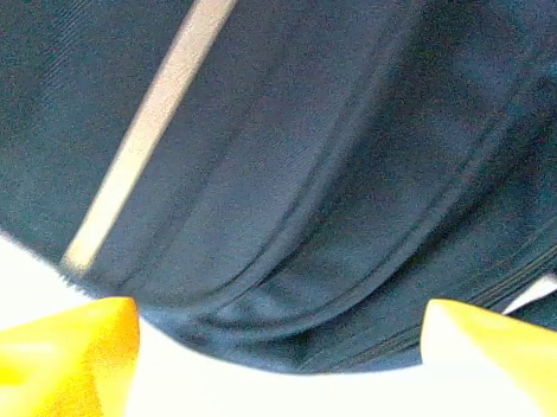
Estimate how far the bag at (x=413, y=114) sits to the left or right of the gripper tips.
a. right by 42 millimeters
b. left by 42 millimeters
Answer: a.
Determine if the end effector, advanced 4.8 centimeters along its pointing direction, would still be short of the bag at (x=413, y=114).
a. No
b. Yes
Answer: b.
